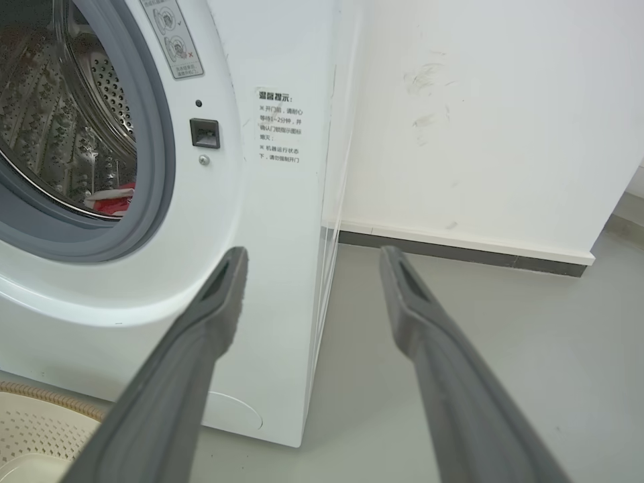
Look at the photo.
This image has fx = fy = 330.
Point to a smooth grey floor. Don't guess: give 'unknown' if it isn't shown. Answer: x=551, y=349
How far into the scene is the surface at x=104, y=77, counting from the camera? (in inches) Round it. Answer: 25 inches.
Give the depth of the scuffed white painted wall seen at x=484, y=121 relative to the camera. (in inches) Round it. Don't guess: give 'unknown' if it isn't shown. Answer: 30 inches.
the dark skirting strip seen at x=464, y=251 further than 70 inches from cam
Return a boolean. Don't guess: give 'unknown' if it isn't shown. Answer: False
